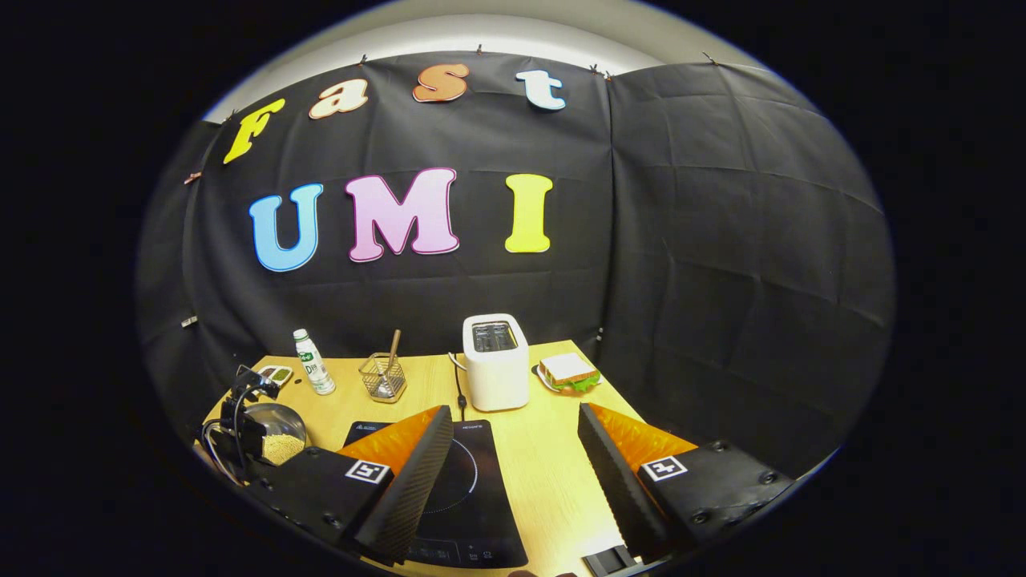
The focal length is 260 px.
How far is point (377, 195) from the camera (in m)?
0.710
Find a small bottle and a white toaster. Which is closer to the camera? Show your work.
Small bottle: pixel (311, 359), depth ~ 47.1 cm
White toaster: pixel (493, 335), depth ~ 54.9 cm
Depths: 47.1 < 54.9
Closer: small bottle
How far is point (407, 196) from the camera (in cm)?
74.3
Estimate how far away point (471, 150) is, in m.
0.769
